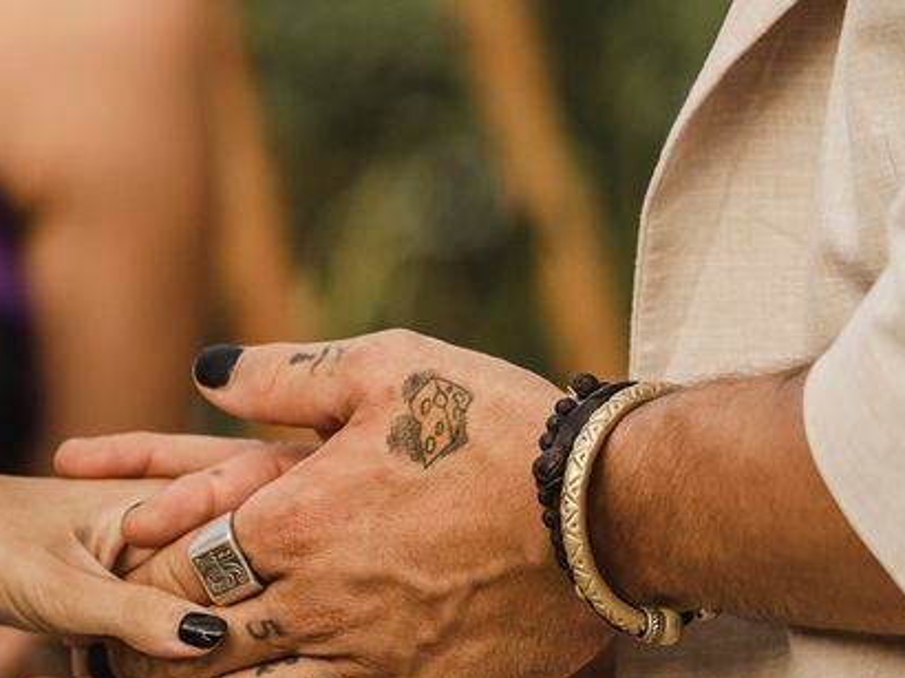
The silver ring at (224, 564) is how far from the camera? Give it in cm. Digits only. 102.0
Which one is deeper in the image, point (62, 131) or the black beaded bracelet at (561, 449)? point (62, 131)
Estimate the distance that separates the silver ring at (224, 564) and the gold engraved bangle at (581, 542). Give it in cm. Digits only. 13.0
